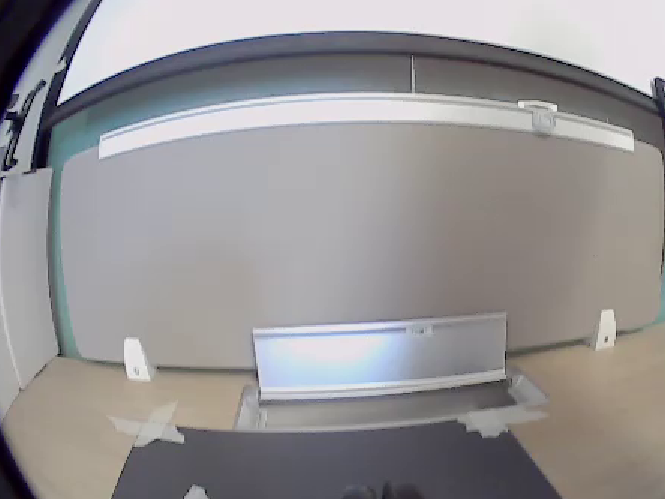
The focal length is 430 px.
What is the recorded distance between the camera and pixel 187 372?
0.520 m

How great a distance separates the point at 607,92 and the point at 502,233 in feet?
0.937

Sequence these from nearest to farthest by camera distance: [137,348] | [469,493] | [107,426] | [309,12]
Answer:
[469,493], [107,426], [309,12], [137,348]

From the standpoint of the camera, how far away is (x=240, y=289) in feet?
1.586

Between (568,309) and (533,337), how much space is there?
0.065m

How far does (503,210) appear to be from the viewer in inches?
18.57

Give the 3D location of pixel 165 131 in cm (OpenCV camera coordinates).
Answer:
(-21.3, -14.7, 44.5)

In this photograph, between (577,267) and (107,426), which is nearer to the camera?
(107,426)

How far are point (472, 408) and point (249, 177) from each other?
362 mm

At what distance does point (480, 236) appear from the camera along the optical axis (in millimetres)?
477

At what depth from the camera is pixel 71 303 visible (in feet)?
1.574

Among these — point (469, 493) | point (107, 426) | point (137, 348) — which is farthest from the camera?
point (137, 348)

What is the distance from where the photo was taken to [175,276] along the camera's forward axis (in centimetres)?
47.8

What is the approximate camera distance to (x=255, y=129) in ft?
1.476

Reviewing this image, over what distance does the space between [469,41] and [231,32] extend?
0.301 meters

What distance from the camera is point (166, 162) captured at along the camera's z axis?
0.452 metres

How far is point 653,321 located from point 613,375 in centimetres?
27.0

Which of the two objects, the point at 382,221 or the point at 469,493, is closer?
the point at 469,493

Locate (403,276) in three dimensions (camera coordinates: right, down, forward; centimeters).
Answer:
(8.1, 3.1, 48.6)

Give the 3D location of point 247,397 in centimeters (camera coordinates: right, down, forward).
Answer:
(-10.5, 17.1, 46.2)

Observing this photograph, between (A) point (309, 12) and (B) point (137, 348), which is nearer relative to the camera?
(A) point (309, 12)

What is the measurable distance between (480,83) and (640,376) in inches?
17.39

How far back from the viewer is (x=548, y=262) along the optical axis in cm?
48.7
